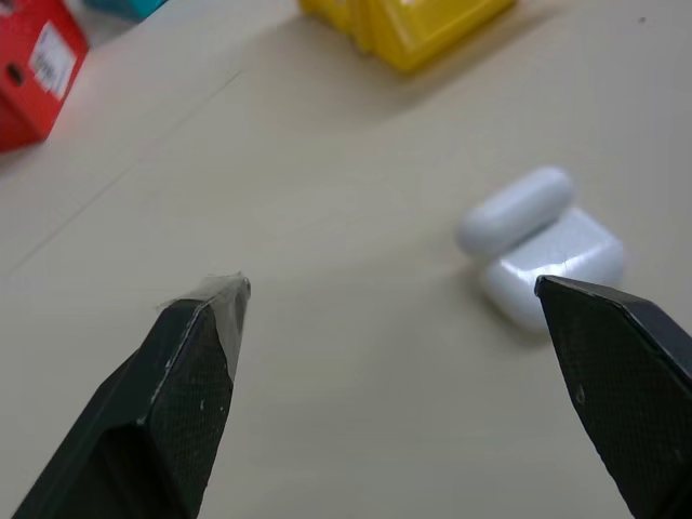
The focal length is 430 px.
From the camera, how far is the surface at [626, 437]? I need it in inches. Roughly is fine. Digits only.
3
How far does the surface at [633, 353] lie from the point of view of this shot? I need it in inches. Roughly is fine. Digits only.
3
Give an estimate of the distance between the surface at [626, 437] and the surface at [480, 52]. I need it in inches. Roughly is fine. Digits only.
10
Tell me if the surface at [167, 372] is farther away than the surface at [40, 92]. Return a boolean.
False
